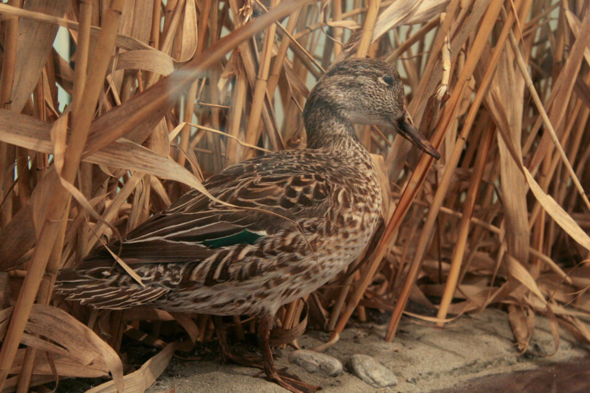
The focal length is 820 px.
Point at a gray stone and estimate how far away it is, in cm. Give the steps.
Location: (316, 362)
Opposite edges: (289, 355), (342, 369)
Size in pixels = √((342 − 289)² + (369 − 355)²) = 55 px
Actual size ≈ 3.2 cm
Depth = focal length × actual size / size in pixels = 820 × 3.2 / 55 = 47.7 cm
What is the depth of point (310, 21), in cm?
51.6
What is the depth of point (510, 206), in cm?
51.7
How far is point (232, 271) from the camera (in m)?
0.424
